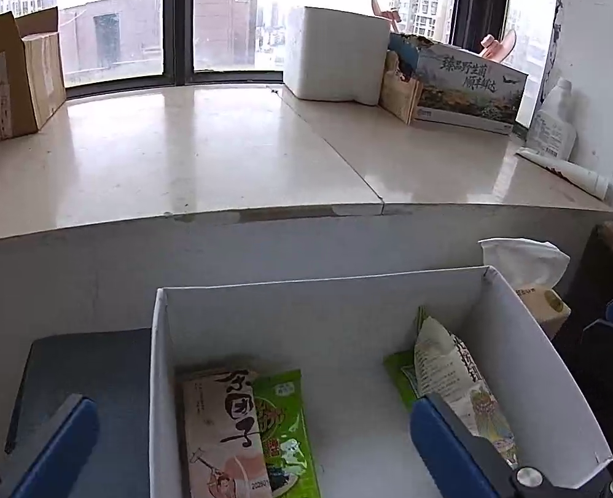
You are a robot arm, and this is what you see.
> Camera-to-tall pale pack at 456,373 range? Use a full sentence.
The tall pale pack at 456,373 is at a depth of 28.1 centimetres.
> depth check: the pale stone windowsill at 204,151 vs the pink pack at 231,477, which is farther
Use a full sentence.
In terms of distance to the camera, between the pale stone windowsill at 204,151 and the pink pack at 231,477 the larger belongs to the pale stone windowsill.
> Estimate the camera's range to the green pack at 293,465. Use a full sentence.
In camera coordinates, the green pack at 293,465 has a depth of 24.2 centimetres.
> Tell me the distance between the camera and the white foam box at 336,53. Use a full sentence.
The camera is separated from the white foam box at 336,53 by 61.3 centimetres.
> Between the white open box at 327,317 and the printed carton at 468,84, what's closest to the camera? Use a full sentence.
In the comparison between the white open box at 327,317 and the printed carton at 468,84, the closer to the camera is the white open box.
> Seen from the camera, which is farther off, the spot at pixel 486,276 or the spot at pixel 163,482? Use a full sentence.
Looking at the spot at pixel 486,276 and the spot at pixel 163,482, the one further back is the spot at pixel 486,276.
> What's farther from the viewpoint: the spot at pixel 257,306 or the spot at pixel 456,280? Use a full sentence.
Comparing the spot at pixel 257,306 with the spot at pixel 456,280, the object at greater depth is the spot at pixel 456,280.
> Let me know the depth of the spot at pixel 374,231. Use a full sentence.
The spot at pixel 374,231 lies at roughly 37.8 centimetres from the camera.
